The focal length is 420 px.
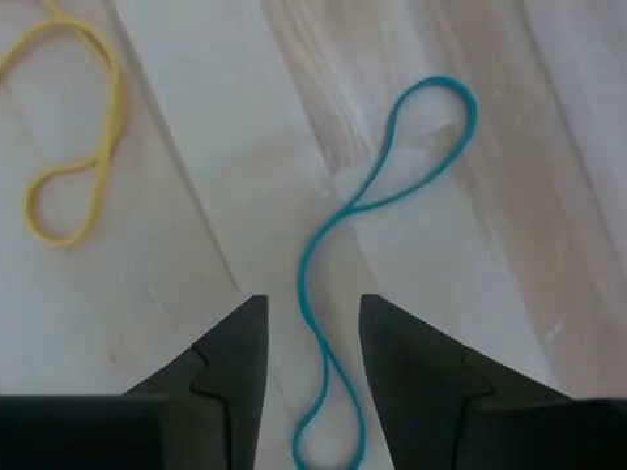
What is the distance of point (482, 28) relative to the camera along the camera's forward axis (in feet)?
0.467

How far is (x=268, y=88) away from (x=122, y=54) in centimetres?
5.0

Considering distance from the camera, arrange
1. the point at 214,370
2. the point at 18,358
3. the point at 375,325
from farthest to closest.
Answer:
the point at 18,358 > the point at 375,325 > the point at 214,370

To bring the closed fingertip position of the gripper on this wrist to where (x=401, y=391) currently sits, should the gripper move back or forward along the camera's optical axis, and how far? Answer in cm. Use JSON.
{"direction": "back", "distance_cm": 2.8}

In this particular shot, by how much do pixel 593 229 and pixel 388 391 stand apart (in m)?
0.106

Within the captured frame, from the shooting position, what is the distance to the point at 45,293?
0.450ft

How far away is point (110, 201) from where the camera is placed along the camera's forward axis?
5.39 inches

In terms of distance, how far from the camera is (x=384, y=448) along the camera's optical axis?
15.0cm

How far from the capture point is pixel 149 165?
0.137 metres

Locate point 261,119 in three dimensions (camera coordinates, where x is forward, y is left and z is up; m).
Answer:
(0.139, 0.017, 0.038)

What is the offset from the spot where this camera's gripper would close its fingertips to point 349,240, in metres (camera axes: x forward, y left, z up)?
(0.034, -0.011, 0.017)

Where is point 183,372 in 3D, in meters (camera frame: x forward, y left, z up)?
(0.063, 0.020, -0.021)

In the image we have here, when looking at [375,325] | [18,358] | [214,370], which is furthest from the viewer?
[18,358]

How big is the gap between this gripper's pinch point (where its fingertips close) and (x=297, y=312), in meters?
0.036

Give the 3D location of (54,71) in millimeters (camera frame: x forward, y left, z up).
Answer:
(133, 86, 54)

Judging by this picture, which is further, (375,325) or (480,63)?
(480,63)

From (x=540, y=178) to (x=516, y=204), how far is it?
0.011m

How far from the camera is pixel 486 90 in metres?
0.144

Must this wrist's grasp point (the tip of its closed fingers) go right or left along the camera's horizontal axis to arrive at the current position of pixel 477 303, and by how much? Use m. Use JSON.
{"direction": "right", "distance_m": 0.054}

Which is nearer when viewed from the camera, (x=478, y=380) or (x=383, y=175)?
(x=478, y=380)

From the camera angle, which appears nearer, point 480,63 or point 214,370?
point 214,370

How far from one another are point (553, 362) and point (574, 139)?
0.076 metres

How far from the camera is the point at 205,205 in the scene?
13.9 cm

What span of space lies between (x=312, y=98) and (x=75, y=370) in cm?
12.4

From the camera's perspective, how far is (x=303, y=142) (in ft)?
0.461

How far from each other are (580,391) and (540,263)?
0.047m

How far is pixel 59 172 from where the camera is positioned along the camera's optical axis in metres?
0.135
